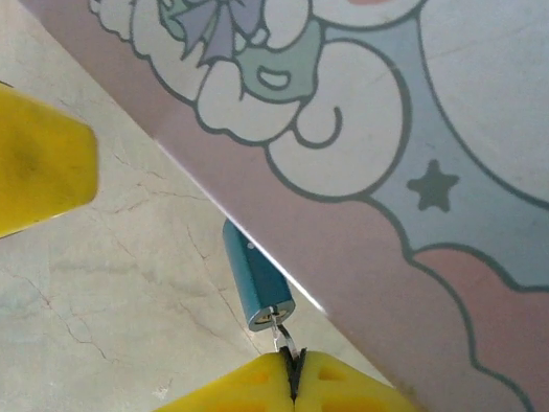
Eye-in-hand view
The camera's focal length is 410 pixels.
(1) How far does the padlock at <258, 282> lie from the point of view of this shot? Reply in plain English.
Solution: The camera is 9.1 centimetres from the padlock at <258, 282>.
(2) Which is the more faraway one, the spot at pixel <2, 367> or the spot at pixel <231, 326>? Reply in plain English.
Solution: The farther one is the spot at pixel <2, 367>.
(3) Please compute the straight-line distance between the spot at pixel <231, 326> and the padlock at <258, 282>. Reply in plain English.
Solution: About 7.0 centimetres, straight-line.
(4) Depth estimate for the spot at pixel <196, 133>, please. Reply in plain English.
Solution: It's about 7.0 centimetres away.
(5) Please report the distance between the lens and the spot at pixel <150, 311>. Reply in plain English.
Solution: 17.7 centimetres.
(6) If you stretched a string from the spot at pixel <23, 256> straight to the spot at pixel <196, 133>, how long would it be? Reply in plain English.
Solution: Somewhere around 21.0 centimetres.
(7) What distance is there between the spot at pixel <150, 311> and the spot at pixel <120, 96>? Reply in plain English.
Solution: ~12.0 centimetres
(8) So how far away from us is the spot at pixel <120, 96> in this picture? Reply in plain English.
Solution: Estimated at 7.9 centimetres.
